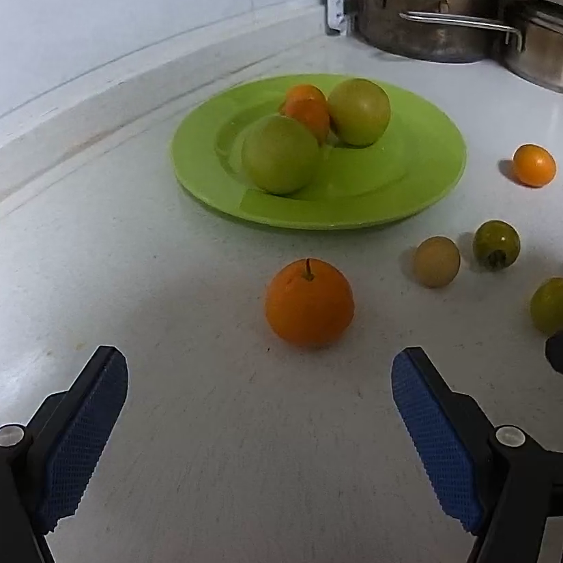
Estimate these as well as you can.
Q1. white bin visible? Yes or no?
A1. No

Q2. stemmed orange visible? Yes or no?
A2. Yes

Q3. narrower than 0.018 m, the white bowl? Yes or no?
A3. Not visible

